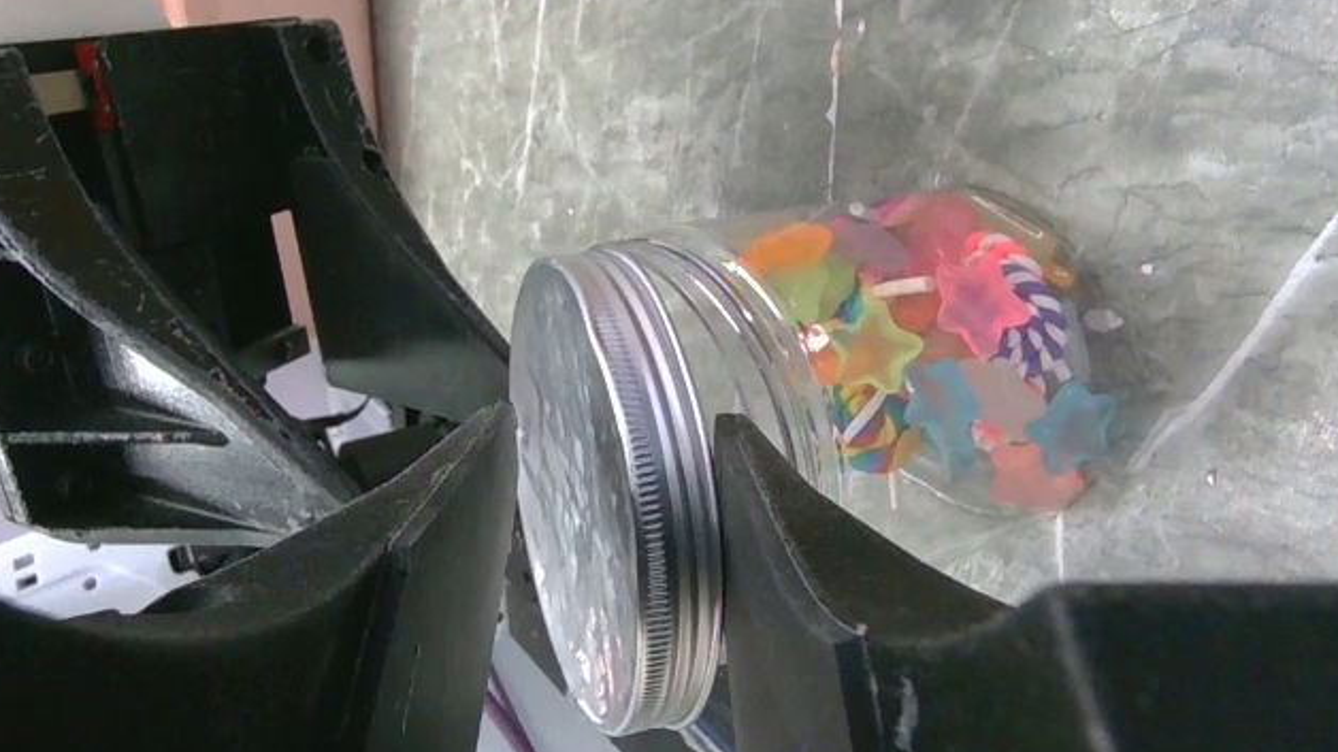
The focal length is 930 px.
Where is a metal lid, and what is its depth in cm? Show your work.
Pixel: (614, 461)
Endpoints: (583, 253), (648, 726)
Size in pixels = sqrt((648 - 583)**2 + (726 - 253)**2) = 477 px
Real size ~ 7.9 cm
Depth = focal length * real size / size in pixels = 930 * 7.9 / 477 = 15.4 cm
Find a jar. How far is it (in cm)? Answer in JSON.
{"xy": [866, 322], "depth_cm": 20.4}
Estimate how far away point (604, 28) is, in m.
0.345
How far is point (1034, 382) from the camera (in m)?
0.193
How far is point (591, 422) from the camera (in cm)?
15.3
